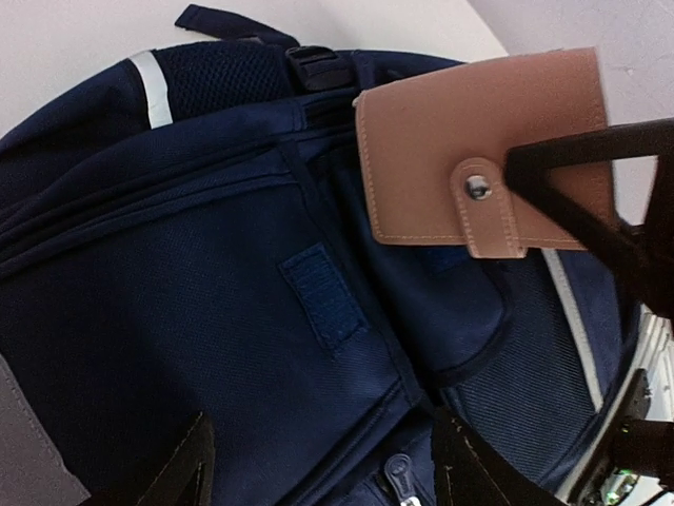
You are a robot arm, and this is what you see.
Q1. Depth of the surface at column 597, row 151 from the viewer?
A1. Approximately 9.4 cm

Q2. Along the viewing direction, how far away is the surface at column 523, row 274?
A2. Approximately 17.8 cm

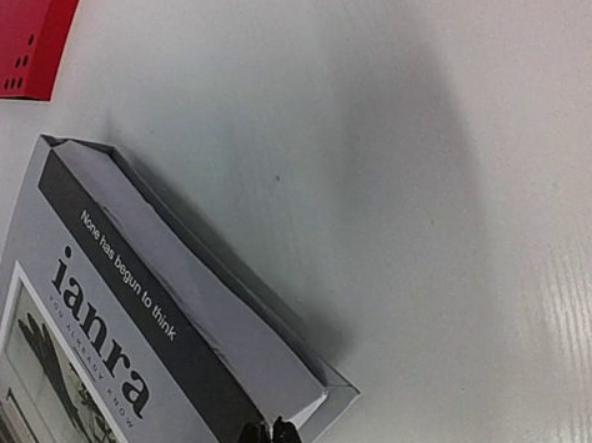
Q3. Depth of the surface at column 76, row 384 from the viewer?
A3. Approximately 13.1 cm

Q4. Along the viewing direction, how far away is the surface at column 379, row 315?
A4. Approximately 13.7 cm

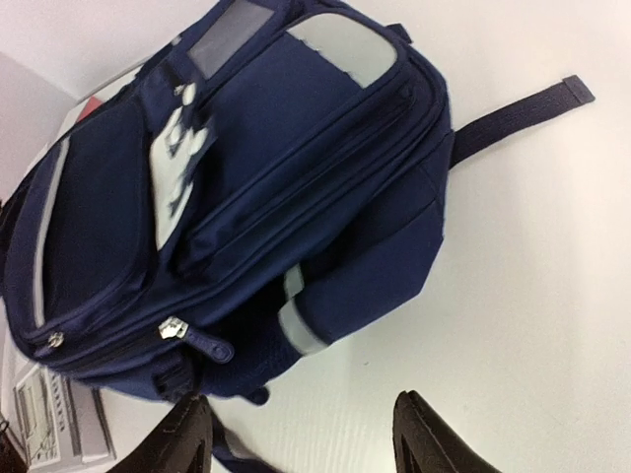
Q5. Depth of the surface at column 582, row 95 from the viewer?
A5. Approximately 17.7 cm

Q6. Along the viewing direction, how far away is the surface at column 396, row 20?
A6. Approximately 27.0 cm

